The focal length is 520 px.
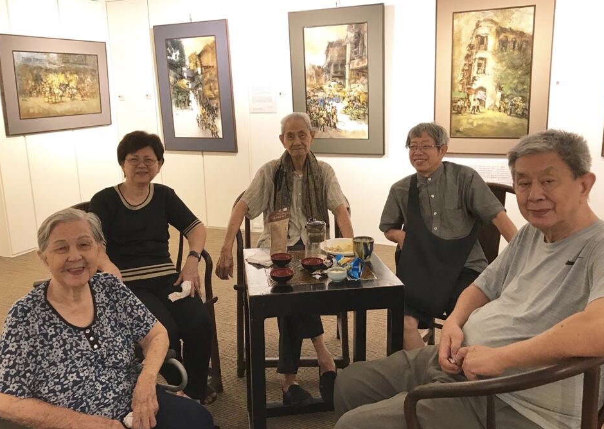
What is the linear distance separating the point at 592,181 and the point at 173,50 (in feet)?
15.9

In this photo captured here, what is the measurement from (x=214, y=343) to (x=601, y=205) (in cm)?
313

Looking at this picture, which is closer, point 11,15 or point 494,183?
point 494,183

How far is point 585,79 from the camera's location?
152 inches

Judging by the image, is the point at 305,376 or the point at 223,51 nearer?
the point at 305,376

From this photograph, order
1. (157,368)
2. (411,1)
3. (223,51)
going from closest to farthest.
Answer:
1. (157,368)
2. (411,1)
3. (223,51)

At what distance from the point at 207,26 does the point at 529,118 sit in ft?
10.3

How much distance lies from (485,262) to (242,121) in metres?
3.47

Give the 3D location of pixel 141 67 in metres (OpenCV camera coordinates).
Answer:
(-1.76, -1.61, 5.74)

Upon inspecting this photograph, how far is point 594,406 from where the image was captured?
4.00ft

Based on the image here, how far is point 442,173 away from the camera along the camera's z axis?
2.46 meters

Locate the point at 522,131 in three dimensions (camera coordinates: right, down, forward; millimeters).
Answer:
(1726, -653, 4107)

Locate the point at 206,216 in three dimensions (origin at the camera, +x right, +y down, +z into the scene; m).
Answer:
(-1.06, 0.02, 5.81)

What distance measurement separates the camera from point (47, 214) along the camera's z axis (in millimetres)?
5338

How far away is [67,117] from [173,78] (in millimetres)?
1155

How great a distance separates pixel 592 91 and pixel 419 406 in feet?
10.9

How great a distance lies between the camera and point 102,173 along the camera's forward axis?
19.4 feet

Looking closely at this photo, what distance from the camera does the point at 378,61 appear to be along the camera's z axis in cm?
449

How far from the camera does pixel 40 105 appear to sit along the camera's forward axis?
511 centimetres

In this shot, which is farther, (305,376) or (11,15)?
(11,15)

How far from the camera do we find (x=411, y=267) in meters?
2.39

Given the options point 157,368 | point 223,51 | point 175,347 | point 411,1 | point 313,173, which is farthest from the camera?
point 223,51

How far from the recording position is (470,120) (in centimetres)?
427
